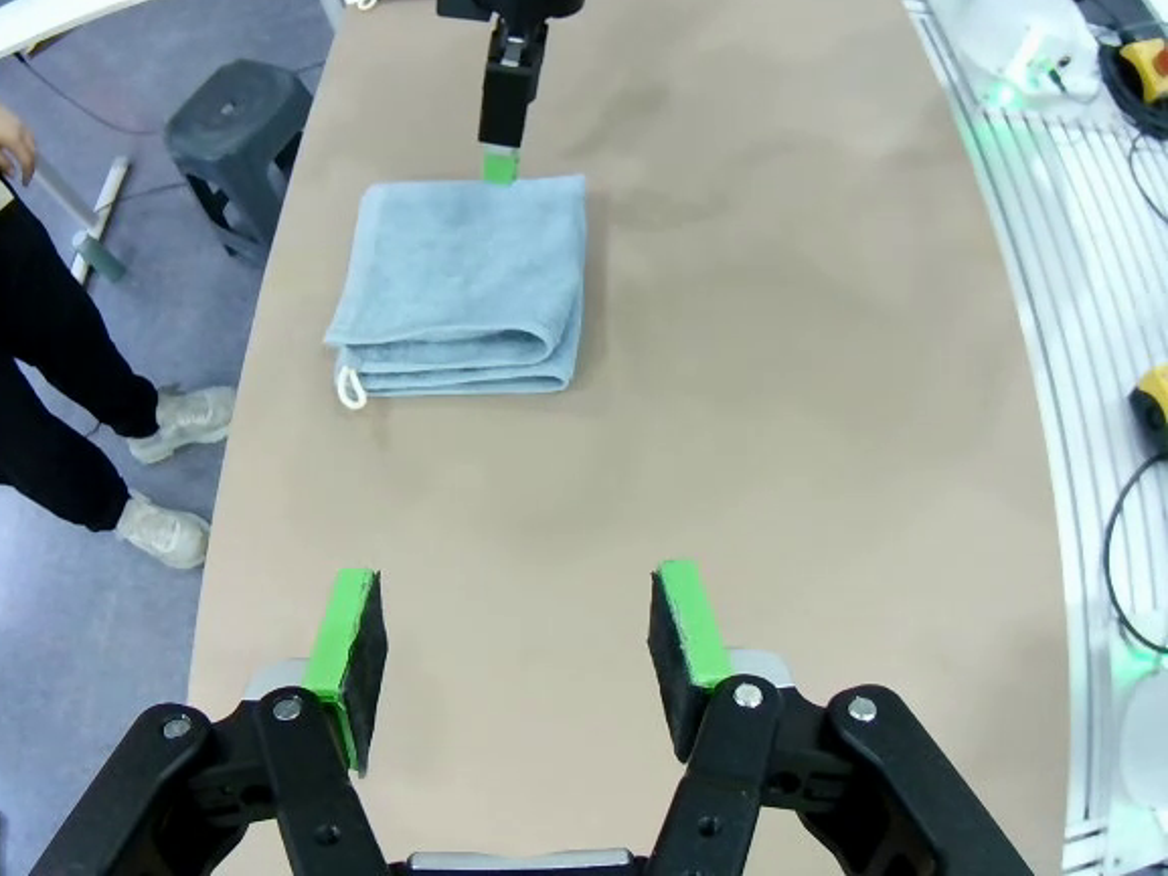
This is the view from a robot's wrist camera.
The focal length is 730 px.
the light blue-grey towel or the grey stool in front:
the light blue-grey towel
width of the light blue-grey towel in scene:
17.7 centimeters
